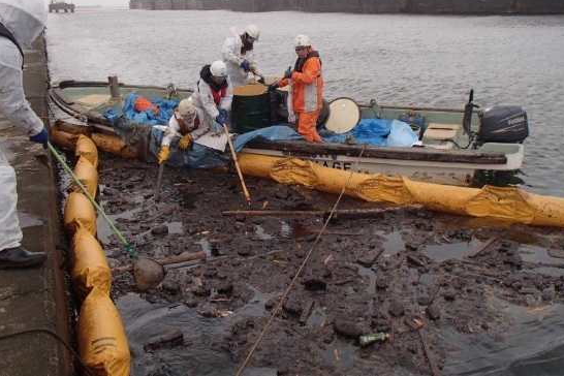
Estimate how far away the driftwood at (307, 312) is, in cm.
568.6
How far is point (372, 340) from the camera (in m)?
5.191
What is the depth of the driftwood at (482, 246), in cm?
687.1
